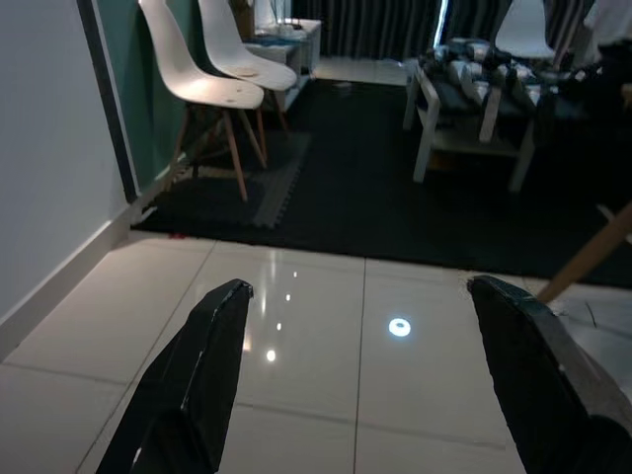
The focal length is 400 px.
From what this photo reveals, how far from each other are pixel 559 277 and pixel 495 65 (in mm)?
1185

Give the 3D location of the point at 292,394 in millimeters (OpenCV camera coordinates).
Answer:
(-68, 389, 979)

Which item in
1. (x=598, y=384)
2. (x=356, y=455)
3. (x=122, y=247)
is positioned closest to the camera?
(x=598, y=384)

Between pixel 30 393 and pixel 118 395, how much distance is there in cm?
19.8

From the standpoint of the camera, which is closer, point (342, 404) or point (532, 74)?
point (342, 404)

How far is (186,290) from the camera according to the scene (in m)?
1.228

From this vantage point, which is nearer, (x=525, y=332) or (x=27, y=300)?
(x=525, y=332)

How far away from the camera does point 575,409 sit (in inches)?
2.56

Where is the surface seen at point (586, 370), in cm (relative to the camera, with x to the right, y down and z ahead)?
(4.6, 2.3, 6.9)

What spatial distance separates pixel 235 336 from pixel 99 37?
4.626ft

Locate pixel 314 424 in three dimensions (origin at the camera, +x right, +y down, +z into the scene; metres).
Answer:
(-0.015, 0.437, 0.927)

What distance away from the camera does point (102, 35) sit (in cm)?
120.3

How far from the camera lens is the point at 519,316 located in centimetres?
8.2

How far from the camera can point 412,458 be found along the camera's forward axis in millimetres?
883

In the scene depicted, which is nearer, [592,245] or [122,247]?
[592,245]

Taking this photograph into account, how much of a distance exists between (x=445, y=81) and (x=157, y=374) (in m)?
2.035

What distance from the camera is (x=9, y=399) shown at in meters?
0.908

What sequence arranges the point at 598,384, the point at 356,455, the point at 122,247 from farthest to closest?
the point at 122,247, the point at 356,455, the point at 598,384

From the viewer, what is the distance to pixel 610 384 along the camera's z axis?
0.222 ft

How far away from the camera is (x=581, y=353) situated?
73 mm

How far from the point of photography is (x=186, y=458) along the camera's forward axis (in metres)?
0.073

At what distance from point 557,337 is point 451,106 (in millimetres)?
1680
